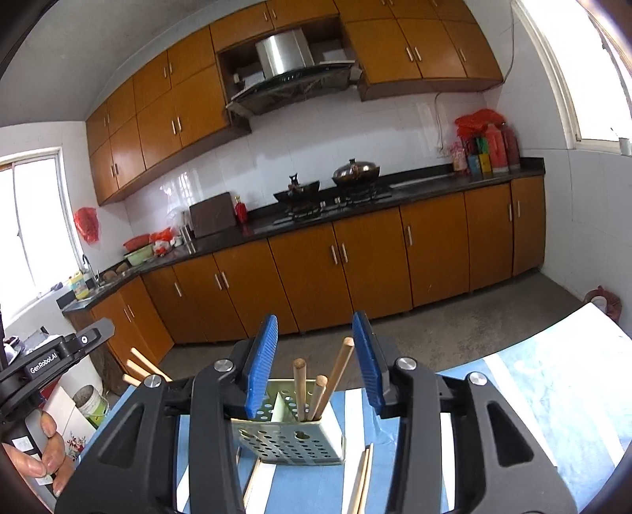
- checking depth order, the spot at [454, 409] or the pale green perforated utensil holder at pixel [288, 439] nearer the camera?
- the spot at [454, 409]
- checking depth order, the spot at [493, 186] or the spot at [388, 174] nearer the camera?
- the spot at [493, 186]
- checking depth order, the spot at [288, 442] or the spot at [353, 114] nearer the camera?
- the spot at [288, 442]
- What depth would a depth sensor at the camera report for the spot at [370, 191] (feet)?
- Roughly 4.8 feet from the viewpoint.
